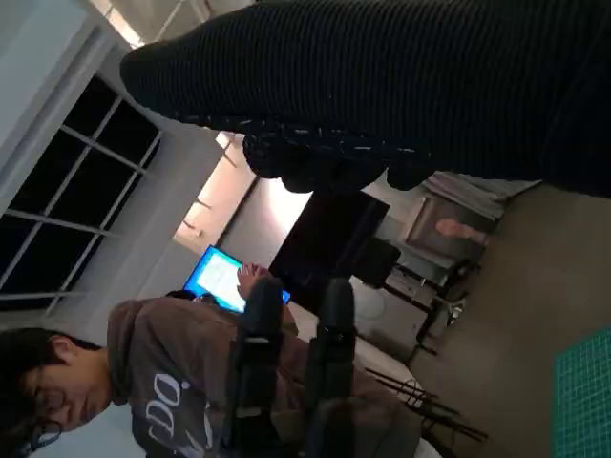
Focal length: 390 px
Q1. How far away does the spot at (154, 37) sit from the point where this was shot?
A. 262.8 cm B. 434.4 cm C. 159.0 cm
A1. A. 262.8 cm

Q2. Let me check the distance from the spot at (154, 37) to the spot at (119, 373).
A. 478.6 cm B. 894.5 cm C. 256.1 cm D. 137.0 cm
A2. C. 256.1 cm

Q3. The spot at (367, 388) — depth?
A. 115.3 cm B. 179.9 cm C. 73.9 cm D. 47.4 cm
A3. C. 73.9 cm

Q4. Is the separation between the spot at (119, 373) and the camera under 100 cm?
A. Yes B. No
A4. A. Yes

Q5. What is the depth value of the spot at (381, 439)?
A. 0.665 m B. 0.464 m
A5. A. 0.665 m

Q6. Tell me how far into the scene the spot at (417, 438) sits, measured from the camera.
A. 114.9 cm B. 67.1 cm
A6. B. 67.1 cm

